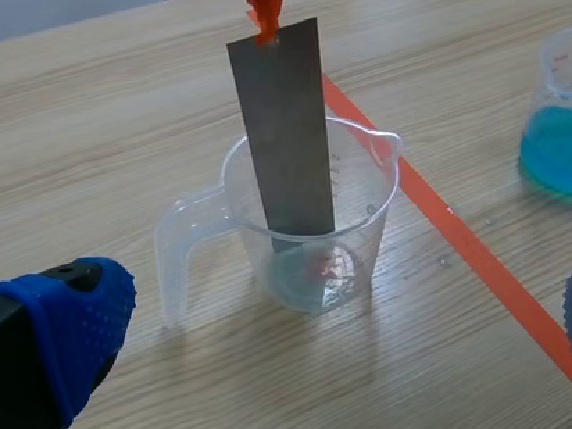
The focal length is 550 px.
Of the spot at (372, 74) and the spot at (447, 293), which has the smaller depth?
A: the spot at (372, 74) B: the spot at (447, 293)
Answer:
B
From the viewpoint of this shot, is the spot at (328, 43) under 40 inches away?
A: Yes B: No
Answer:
A
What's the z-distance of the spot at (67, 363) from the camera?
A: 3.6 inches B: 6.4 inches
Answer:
A
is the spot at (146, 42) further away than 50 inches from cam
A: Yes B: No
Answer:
B
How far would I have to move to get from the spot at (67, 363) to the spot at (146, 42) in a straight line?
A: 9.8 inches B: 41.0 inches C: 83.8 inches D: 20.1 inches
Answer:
D
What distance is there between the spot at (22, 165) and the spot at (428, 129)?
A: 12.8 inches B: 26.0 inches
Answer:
A
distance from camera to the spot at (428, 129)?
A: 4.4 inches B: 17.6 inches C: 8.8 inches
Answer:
B
